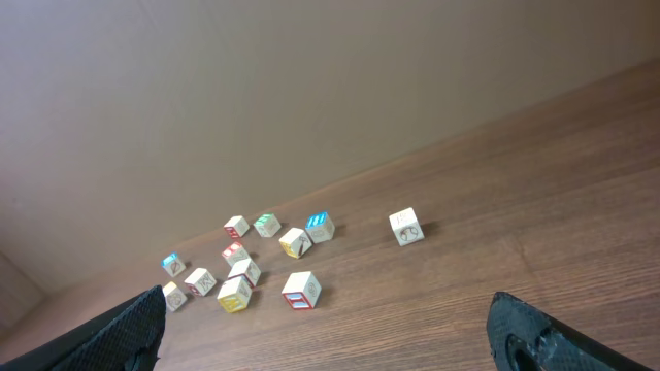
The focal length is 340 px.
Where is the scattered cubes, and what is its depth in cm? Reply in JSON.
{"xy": [300, 289], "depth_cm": 36.6}
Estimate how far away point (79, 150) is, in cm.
68.3
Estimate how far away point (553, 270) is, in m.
0.280
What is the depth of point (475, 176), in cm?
45.0
